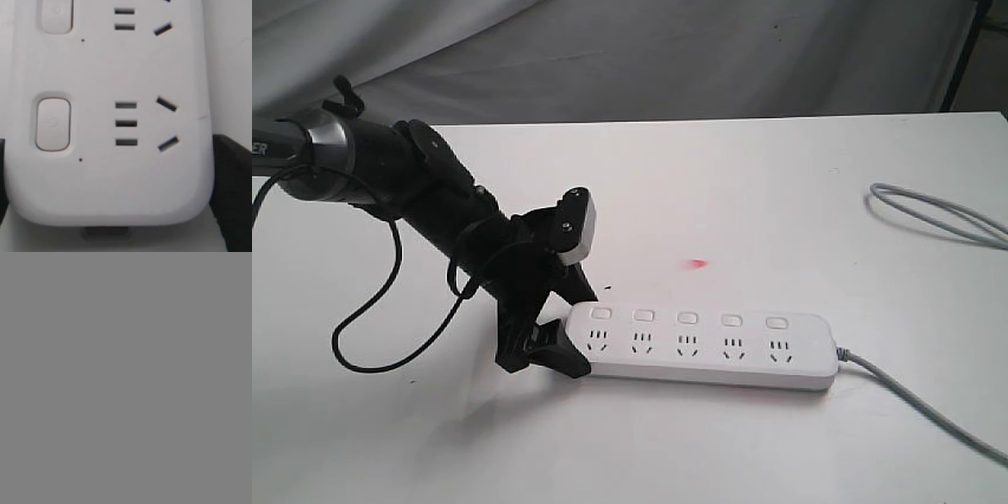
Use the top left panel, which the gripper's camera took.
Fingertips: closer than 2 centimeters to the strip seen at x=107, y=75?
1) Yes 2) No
2)

